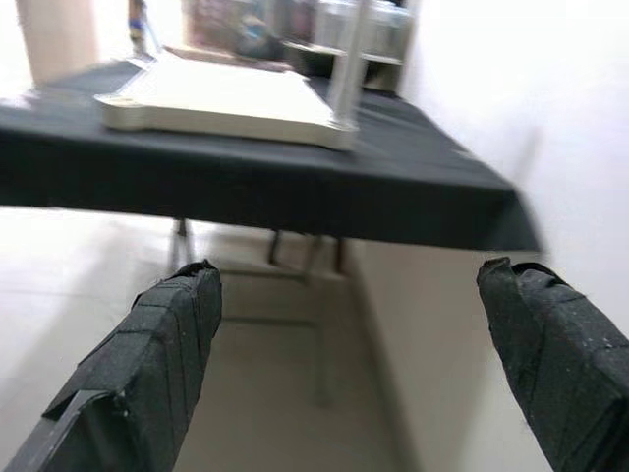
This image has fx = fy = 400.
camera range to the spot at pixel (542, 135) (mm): 629
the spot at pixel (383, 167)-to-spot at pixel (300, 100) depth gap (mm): 199
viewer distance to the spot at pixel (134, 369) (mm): 62
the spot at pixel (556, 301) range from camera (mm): 78
